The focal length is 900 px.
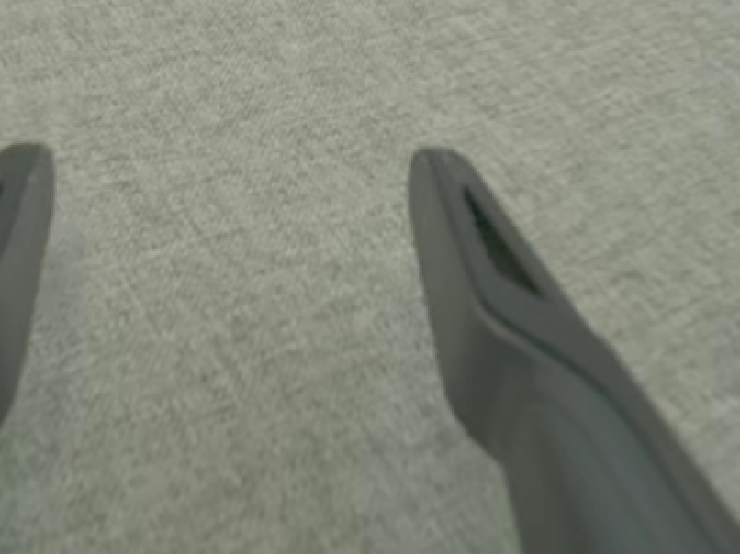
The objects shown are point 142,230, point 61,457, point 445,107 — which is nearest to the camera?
point 61,457

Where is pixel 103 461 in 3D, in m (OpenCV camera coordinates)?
(-0.029, 0.020, 0.098)

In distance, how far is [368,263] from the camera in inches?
4.92

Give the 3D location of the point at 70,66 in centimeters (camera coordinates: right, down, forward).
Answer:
(-4.8, -3.4, 13.7)

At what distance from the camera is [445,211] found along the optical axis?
0.320ft

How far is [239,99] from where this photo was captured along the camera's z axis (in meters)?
0.14

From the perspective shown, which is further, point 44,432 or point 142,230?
point 142,230

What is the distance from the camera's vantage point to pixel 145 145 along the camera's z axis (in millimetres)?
129

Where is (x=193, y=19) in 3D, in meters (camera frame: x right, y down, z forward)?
(-0.031, -0.045, 0.152)

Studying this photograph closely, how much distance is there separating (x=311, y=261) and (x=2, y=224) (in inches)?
1.86

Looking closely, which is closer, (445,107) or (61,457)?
(61,457)

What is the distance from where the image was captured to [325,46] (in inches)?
6.07

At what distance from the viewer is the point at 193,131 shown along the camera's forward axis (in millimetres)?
133

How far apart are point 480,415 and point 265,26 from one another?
91 mm

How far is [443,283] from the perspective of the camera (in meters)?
0.10

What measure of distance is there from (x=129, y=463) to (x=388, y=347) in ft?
0.12

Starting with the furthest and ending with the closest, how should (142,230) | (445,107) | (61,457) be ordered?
(445,107)
(142,230)
(61,457)

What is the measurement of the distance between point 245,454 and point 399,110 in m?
0.07

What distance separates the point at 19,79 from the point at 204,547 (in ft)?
0.26

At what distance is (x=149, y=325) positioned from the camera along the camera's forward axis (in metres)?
0.11

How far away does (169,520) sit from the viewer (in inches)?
3.80
